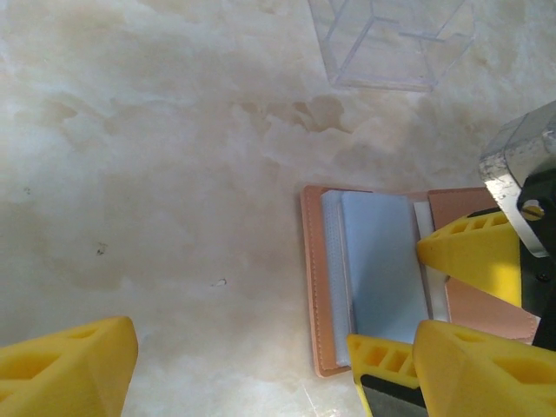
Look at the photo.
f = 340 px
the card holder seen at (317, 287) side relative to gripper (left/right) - Right.
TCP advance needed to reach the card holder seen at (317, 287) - 8.3 cm.
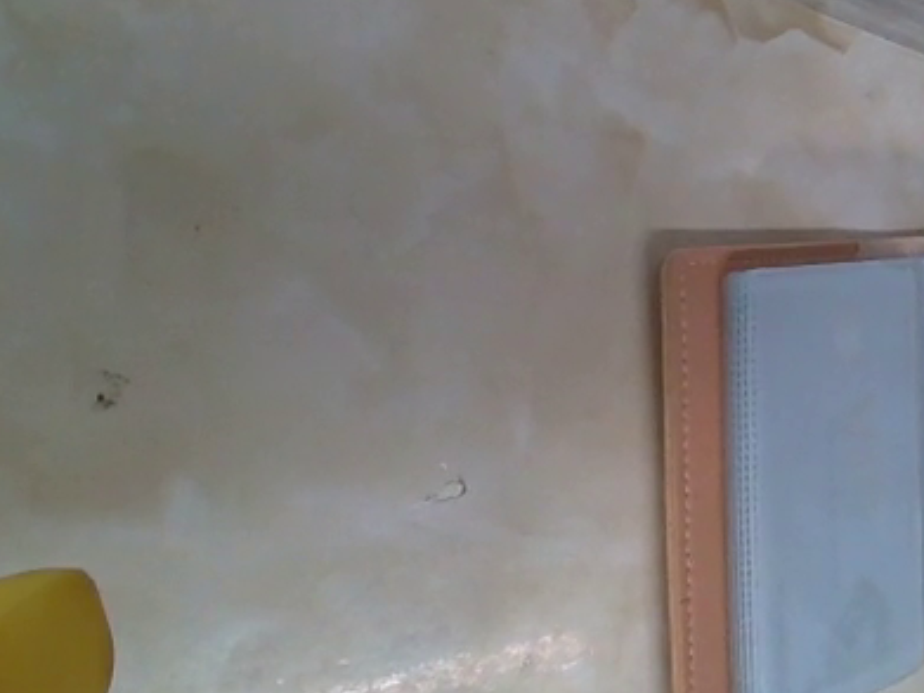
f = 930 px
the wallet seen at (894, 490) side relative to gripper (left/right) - Right.
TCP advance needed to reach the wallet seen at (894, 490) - 9.9 cm.
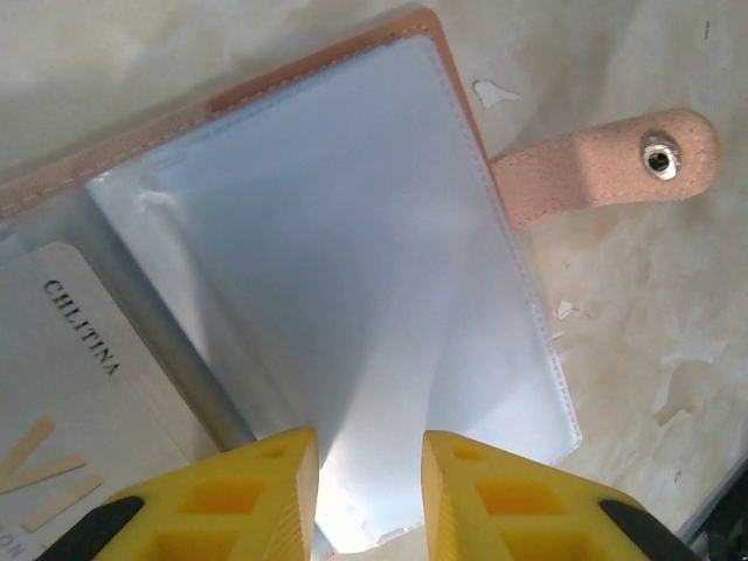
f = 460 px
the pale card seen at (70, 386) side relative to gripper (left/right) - Left.
